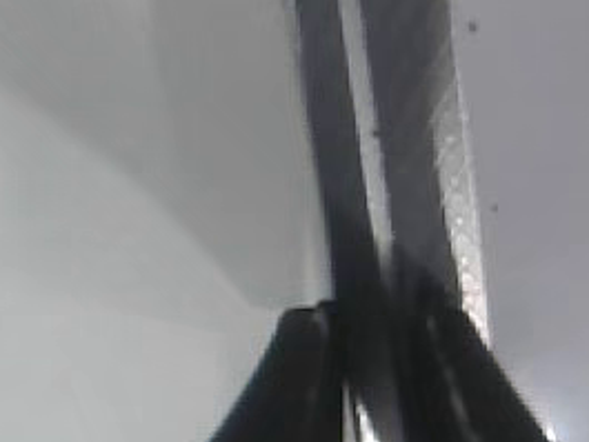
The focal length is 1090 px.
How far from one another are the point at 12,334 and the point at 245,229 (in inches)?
1.29

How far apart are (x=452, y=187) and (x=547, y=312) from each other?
0.021m

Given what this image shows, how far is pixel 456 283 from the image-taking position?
12.1 cm

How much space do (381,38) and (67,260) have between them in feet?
0.165

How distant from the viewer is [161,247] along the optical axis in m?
0.133

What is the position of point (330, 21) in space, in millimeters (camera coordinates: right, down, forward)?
(3, -20, 107)

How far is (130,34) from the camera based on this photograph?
11.9cm

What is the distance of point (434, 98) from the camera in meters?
0.111

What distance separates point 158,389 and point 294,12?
55mm

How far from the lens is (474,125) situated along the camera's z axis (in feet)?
0.380

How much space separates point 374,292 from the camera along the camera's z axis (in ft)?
0.388

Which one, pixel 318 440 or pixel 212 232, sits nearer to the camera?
pixel 318 440

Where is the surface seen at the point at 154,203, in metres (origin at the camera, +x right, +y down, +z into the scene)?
(-0.016, -0.002, 0.130)

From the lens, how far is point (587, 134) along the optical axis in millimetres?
119

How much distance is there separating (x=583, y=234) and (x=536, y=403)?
23 millimetres

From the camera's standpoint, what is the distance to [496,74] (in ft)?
0.376

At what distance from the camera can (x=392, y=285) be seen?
0.117m

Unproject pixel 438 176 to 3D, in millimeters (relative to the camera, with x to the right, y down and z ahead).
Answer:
(15, -5, 115)

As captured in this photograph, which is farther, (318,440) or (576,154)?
(576,154)
